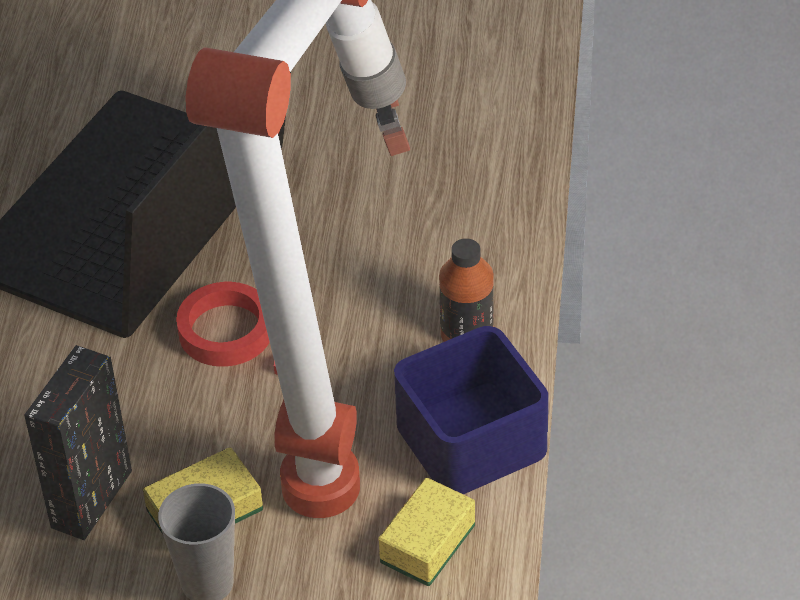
1. I'm checking: the bin at column 471, row 409 further than 600 cm from the camera?
a: No
b: Yes
a: No
2. Between pixel column 213, row 234 and the cup at column 200, row 539, what's closest to the camera?
a: the cup at column 200, row 539
b: pixel column 213, row 234
a: the cup at column 200, row 539
3. Tell me the distance from the viewpoint to the sponge at column 427, row 531.
a: 74 cm
b: 127 cm
c: 219 cm
d: 43 cm
c: 219 cm
4. How far does the camera sit from the bottle at column 465, row 291?
a: 457 cm
b: 1748 cm
c: 234 cm
d: 894 cm
c: 234 cm
5. Which is the closer of the two, pixel column 475, row 354 or pixel column 558, row 386?
a: pixel column 475, row 354
b: pixel column 558, row 386
a: pixel column 475, row 354
